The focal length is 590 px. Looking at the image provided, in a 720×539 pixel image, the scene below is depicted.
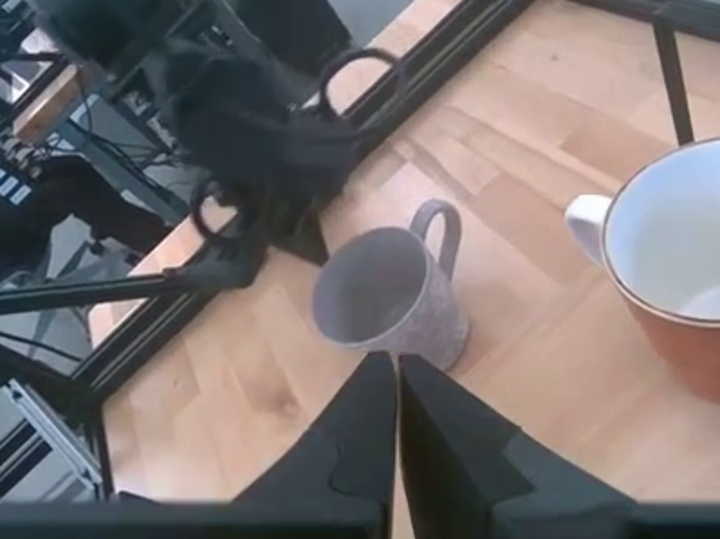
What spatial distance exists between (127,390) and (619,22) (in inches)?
27.12

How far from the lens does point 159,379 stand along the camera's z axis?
2.278 ft

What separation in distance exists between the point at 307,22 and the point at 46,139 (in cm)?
129.1

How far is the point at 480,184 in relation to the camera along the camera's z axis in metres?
0.57

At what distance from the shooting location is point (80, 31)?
1.101 feet

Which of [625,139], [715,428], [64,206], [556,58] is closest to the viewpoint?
[715,428]

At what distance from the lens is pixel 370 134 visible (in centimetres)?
69.5

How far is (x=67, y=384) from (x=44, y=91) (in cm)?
142.8

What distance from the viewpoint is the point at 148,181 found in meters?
2.18

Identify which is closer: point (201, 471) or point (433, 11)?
point (201, 471)

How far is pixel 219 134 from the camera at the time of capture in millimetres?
343

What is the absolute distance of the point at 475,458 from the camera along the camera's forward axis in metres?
0.07

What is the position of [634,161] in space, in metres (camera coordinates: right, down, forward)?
(0.226, -0.089, 0.488)

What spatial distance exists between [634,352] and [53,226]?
219.9cm

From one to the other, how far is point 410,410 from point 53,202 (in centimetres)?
226.4

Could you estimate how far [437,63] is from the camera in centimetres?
69.1

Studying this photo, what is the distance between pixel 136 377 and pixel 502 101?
0.54m

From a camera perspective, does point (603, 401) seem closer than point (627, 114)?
Yes

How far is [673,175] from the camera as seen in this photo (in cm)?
28.2

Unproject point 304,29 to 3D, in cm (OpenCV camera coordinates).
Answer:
(-25.3, -108.0, 265.5)

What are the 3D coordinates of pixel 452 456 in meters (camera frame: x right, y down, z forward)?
(0.011, 0.022, 0.068)

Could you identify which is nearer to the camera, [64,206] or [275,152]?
[275,152]

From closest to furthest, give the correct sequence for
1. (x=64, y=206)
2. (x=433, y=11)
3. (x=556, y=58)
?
(x=556, y=58)
(x=433, y=11)
(x=64, y=206)
